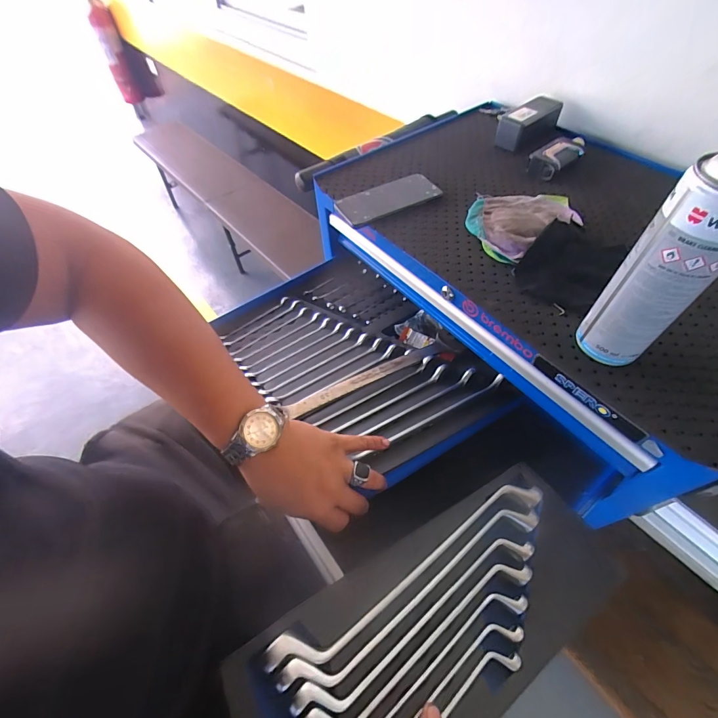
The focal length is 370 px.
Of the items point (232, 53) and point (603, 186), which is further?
point (232, 53)

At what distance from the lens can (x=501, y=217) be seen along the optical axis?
0.522 meters

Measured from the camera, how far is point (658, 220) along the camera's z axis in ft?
0.964

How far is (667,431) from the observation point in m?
0.350

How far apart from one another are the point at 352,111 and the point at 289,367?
3.712 feet

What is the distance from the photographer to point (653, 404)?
1.200ft

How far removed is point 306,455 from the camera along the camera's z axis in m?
0.353

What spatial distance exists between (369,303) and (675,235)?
46.5cm

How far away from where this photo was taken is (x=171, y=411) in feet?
1.869

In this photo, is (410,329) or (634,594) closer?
(410,329)

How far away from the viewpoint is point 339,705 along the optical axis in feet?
0.882

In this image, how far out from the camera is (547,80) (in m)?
1.039

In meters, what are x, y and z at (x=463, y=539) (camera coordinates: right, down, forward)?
(0.106, 0.183, 0.369)

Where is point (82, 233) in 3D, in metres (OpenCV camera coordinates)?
(-0.249, -0.113, 0.328)

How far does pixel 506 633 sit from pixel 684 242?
35.4 centimetres

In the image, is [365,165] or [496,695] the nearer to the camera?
[496,695]

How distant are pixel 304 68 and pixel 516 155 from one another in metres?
1.147

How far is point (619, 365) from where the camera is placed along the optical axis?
0.390 meters

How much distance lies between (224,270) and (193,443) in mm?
1822

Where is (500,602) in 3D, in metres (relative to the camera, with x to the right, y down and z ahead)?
(0.130, 0.225, 0.337)

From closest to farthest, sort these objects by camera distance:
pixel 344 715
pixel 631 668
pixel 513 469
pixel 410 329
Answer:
pixel 344 715
pixel 513 469
pixel 410 329
pixel 631 668

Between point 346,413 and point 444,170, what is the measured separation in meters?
0.460

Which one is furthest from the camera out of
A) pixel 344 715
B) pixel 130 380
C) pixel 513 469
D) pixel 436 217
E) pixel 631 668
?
pixel 130 380
